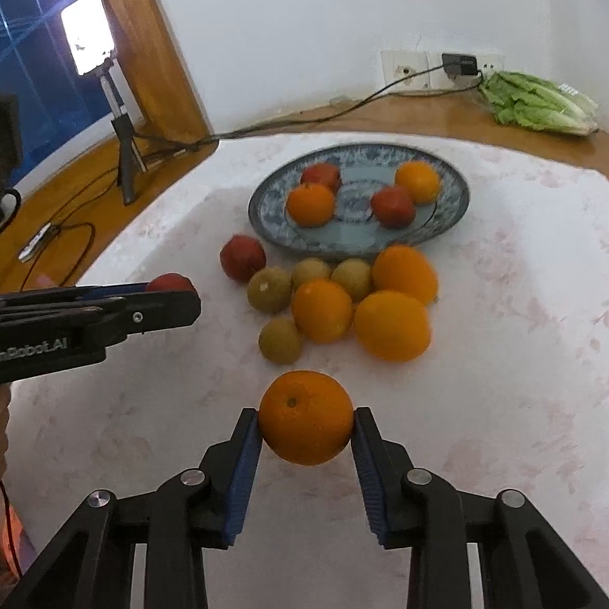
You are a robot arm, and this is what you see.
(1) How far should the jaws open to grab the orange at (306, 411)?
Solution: ~3.3 centimetres
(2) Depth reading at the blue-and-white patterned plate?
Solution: ~21.8 centimetres
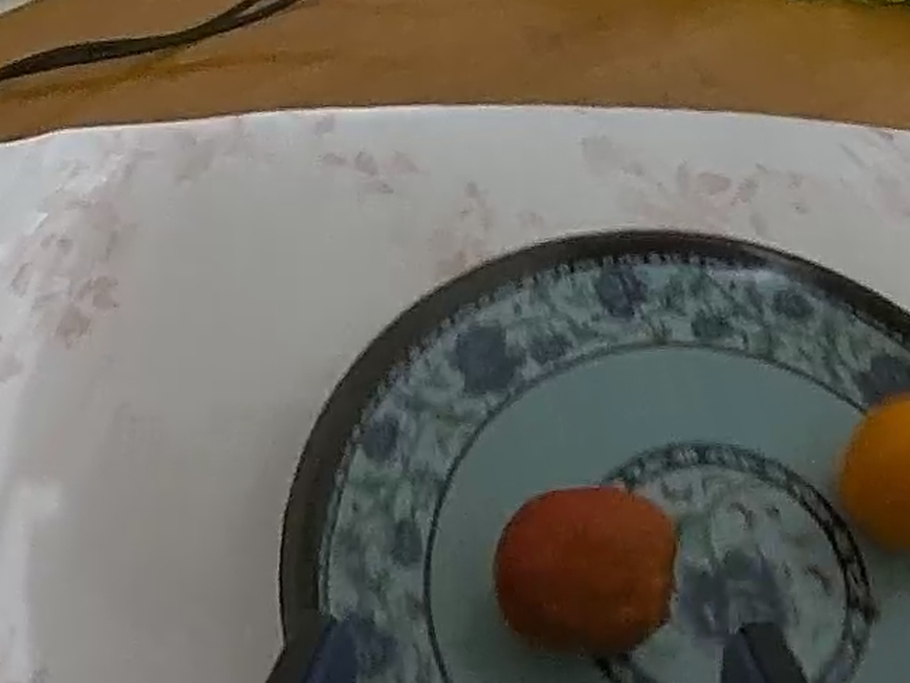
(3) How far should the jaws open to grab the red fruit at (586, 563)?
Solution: ~3.2 centimetres
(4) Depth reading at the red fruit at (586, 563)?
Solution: ~14.7 centimetres
